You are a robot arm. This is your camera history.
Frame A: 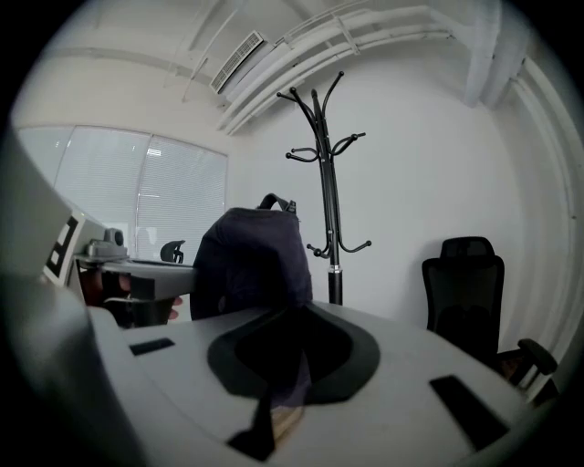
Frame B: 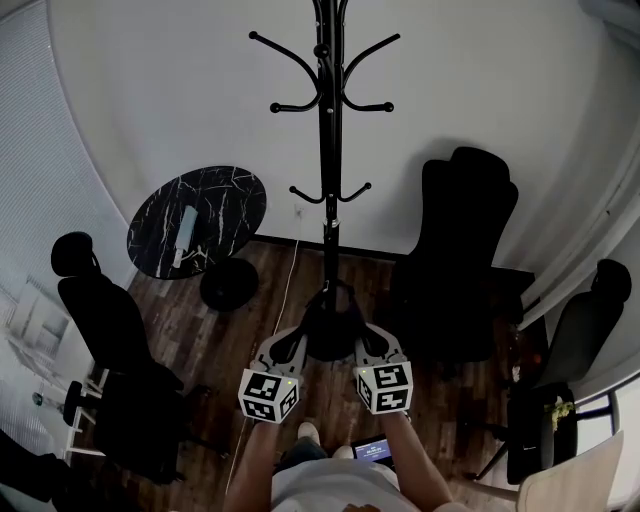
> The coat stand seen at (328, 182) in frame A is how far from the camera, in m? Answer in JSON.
{"estimate_m": 0.43}
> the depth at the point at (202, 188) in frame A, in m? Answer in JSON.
{"estimate_m": 1.55}
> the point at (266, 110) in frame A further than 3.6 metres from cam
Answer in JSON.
{"estimate": false}
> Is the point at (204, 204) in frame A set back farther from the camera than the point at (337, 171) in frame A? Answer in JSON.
{"estimate": true}
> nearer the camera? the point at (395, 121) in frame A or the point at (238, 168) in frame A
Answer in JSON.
{"estimate": "point at (395, 121) in frame A"}
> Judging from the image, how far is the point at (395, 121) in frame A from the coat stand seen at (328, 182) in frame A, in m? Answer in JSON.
{"estimate_m": 0.98}
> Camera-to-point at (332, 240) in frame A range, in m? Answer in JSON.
{"estimate_m": 0.42}
